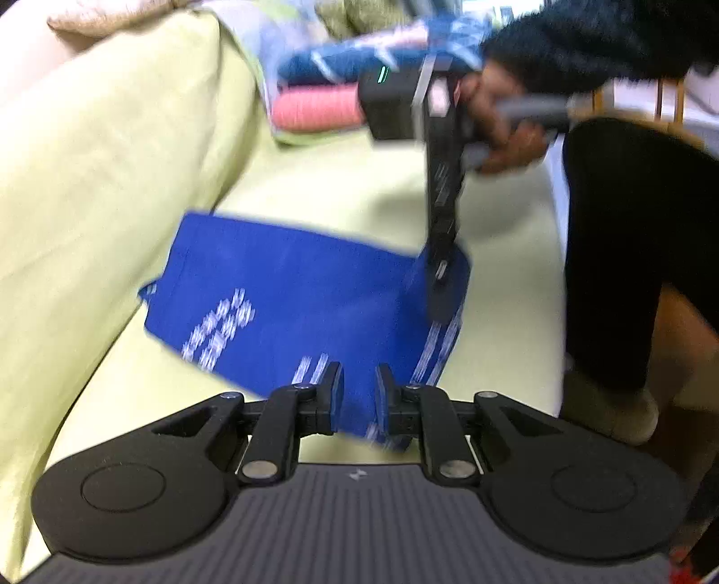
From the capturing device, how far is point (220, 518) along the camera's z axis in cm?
4.1

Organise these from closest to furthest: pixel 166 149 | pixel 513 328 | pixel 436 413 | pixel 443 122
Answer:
pixel 436 413 → pixel 443 122 → pixel 513 328 → pixel 166 149

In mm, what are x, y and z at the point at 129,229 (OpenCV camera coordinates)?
(-371, -101, 428)

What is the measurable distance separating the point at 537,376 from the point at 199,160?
24.48 inches

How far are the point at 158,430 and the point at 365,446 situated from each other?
0.391 ft

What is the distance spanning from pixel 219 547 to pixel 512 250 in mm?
238

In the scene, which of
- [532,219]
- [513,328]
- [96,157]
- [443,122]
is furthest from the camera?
[96,157]

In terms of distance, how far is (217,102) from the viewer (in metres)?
0.544

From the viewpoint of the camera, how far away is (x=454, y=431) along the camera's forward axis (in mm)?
74

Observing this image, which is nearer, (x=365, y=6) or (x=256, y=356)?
(x=256, y=356)

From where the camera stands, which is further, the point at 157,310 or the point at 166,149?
the point at 166,149

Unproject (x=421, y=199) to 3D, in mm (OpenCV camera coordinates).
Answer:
(57, -88, 305)

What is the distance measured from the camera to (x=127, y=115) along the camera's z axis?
388mm

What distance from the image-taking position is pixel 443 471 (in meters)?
0.056

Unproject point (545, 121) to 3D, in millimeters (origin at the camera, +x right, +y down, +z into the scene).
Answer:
(118, -111, 169)

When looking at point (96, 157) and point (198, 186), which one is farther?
point (198, 186)

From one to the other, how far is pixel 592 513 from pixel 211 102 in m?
0.729

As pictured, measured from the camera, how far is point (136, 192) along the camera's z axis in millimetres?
430

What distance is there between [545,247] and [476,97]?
0.117 m

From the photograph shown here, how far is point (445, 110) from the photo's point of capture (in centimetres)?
14.7

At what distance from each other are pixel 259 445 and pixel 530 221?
250mm

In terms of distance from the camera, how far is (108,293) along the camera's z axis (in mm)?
406

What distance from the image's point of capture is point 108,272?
0.403m
